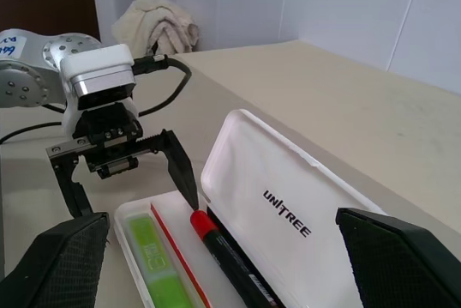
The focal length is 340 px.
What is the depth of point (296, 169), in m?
0.240
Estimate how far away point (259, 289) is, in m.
0.240
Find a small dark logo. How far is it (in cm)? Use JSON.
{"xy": [277, 203], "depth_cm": 25.5}
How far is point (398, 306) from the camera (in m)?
0.072
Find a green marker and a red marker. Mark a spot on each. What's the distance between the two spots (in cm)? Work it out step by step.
Green marker: pixel (166, 290), depth ≈ 24.2 cm
Red marker: pixel (258, 300), depth ≈ 23.5 cm
Difference across the image ≈ 6.5 cm
Depth difference = 24.2 - 23.5 = 0.7 cm
Distance = √(difference across the image² + depth difference²) = √(6.5² + 0.7²) = 6.5 cm
